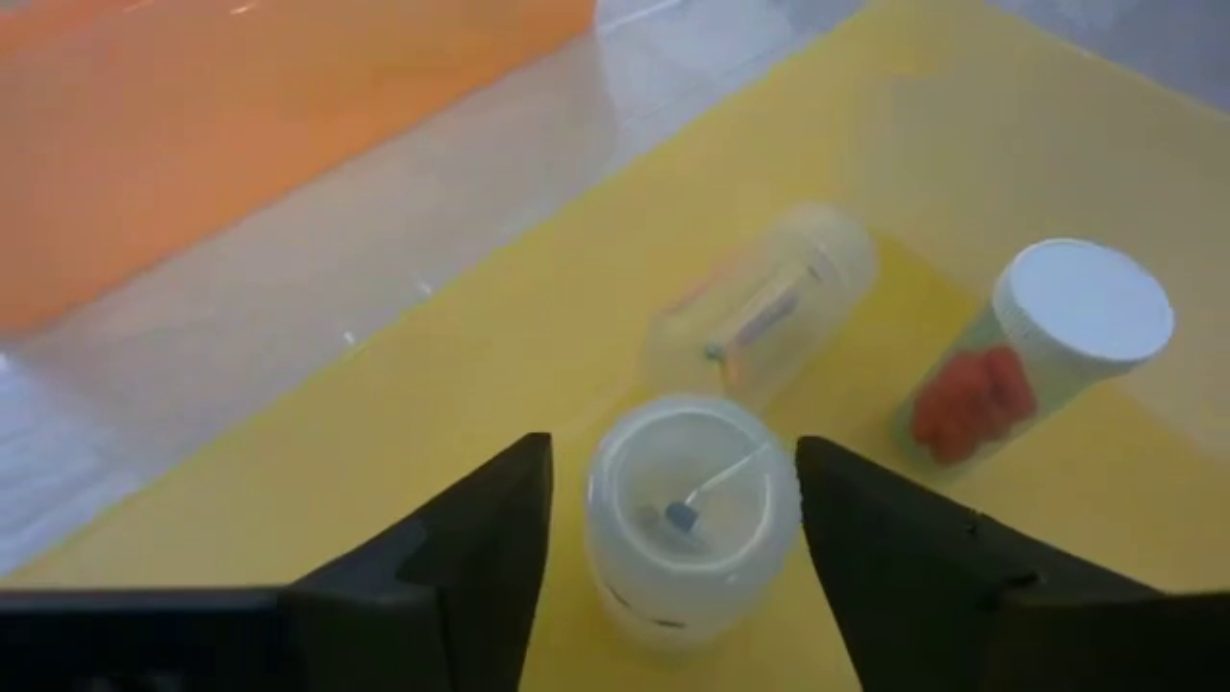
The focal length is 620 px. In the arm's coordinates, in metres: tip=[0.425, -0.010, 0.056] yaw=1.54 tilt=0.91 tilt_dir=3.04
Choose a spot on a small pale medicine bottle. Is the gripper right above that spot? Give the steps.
Small pale medicine bottle: at (687, 518)
Going straight down, the gripper lands at: (676, 464)
Error right in the image ≈ 0.001 m
Error up in the image ≈ -0.009 m
Image right, in the arm's axes = (cos(yaw), sin(yaw)) = (cos(1.54), sin(1.54)) = (0.031, 1.000)
Image up, in the arm's axes = (-sin(yaw), cos(yaw)) = (-1.000, 0.031)
Move = error right × image right + error up × image up = 0.001 × (0.031, 1.000) + (-0.009) × (-1.000, 0.031) = (0.009, 0.001) m
Goal = tip + move = (0.425, -0.010) + (0.009, 0.001) = (0.434, -0.009) m
Distance to move = √(0.009² + 0.001²) = 0.009 m
Lined up (within 0.02 m)? 0.009 < 0.02, so yes
